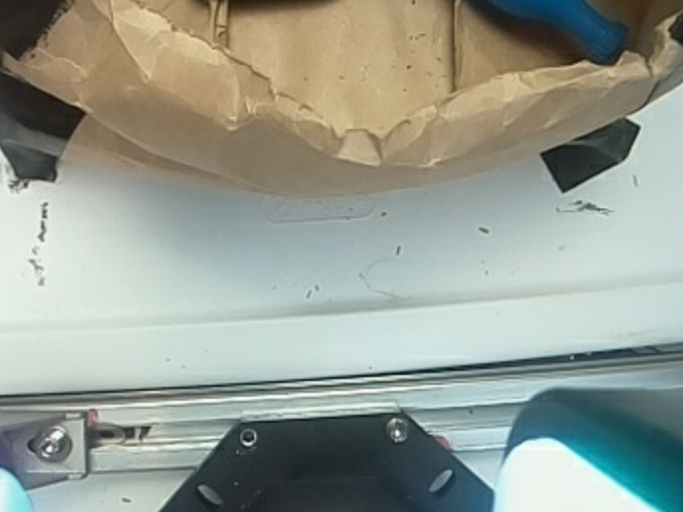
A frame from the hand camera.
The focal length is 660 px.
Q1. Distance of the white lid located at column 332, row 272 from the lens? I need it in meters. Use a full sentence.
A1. The camera is separated from the white lid located at column 332, row 272 by 0.28 meters.

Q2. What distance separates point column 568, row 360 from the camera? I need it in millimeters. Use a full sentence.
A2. Along the camera's viewing axis, point column 568, row 360 is 295 millimeters out.

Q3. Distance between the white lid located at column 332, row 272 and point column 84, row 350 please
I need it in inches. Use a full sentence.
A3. Point column 84, row 350 lies at a distance from the white lid located at column 332, row 272 of about 4 inches.

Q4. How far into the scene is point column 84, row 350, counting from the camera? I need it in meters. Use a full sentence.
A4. Relative to the camera, point column 84, row 350 sits at a depth of 0.27 meters.

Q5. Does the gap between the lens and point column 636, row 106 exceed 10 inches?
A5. no

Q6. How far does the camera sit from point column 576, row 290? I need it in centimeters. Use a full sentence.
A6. Along the camera's viewing axis, point column 576, row 290 is 30 centimeters out.

